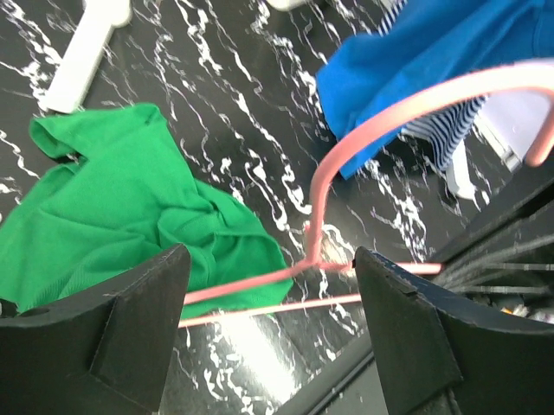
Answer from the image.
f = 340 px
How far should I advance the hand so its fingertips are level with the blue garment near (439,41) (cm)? 32
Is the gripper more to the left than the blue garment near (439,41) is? Yes.
